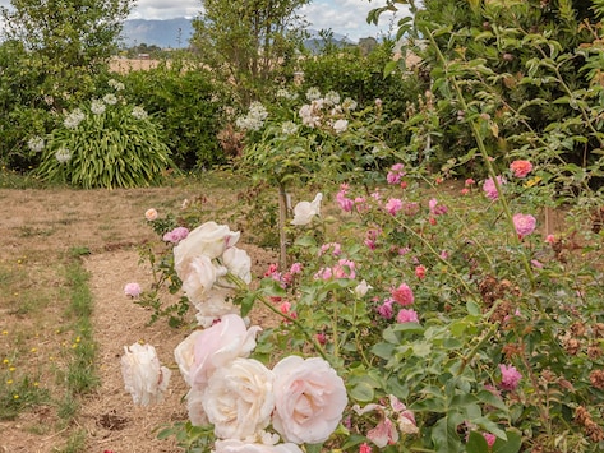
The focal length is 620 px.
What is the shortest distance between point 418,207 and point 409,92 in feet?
17.5

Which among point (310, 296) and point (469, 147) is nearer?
point (310, 296)

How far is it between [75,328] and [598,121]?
2988mm

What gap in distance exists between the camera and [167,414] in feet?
9.71

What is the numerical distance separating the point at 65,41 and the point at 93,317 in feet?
16.7

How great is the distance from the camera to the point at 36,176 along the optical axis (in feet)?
25.1

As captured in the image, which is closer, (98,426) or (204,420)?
(204,420)

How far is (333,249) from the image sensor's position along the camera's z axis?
2661mm

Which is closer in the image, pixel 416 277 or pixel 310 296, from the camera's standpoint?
pixel 310 296

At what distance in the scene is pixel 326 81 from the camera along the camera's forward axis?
8.13 meters

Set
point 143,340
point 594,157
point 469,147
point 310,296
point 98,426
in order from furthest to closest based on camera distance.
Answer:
point 469,147, point 594,157, point 143,340, point 98,426, point 310,296

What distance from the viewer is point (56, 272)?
15.3 ft

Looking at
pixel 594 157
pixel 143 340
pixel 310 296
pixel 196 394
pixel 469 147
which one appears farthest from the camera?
pixel 469 147

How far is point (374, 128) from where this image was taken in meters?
3.21

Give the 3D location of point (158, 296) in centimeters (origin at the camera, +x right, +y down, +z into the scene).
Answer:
(-99, 47, 426)

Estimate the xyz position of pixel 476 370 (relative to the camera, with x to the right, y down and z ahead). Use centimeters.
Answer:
(44, 36, 174)

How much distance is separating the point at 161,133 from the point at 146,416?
5.67m

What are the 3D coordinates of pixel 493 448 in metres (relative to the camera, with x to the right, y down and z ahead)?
(0.38, 0.44, 1.39)

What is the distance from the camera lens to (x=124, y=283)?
4512 mm

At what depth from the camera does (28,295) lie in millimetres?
4191

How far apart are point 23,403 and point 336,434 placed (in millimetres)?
2048

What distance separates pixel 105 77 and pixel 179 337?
17.7 feet

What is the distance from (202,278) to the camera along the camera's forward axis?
121 centimetres
